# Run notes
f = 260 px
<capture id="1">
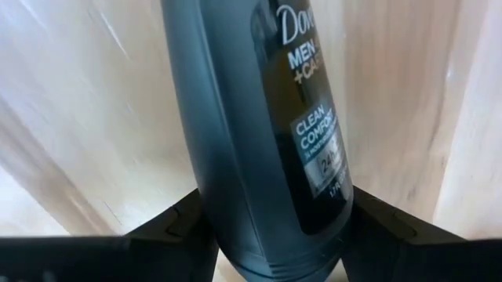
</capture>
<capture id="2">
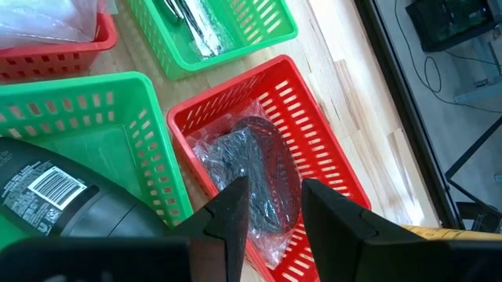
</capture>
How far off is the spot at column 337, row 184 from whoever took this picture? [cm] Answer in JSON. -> {"value_cm": 22.8}
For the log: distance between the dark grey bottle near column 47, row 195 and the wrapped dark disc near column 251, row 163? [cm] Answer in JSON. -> {"value_cm": 11.9}
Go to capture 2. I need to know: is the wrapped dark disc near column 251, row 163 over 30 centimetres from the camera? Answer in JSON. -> {"value": false}
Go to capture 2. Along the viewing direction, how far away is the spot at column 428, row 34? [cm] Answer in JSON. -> {"value_cm": 219.9}
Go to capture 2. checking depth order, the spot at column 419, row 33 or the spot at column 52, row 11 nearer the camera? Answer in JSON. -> {"value": "spot at column 52, row 11"}
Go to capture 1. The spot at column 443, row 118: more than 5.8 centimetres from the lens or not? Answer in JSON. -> {"value": true}
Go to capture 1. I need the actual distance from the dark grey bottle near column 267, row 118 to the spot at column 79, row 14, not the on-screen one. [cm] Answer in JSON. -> {"value_cm": 6.2}
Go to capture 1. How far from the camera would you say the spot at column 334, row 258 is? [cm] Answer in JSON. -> {"value_cm": 7.2}
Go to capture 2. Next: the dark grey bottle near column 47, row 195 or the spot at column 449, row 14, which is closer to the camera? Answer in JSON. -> {"value": "dark grey bottle near column 47, row 195"}
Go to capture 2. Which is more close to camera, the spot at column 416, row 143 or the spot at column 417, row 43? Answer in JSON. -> {"value": "spot at column 416, row 143"}
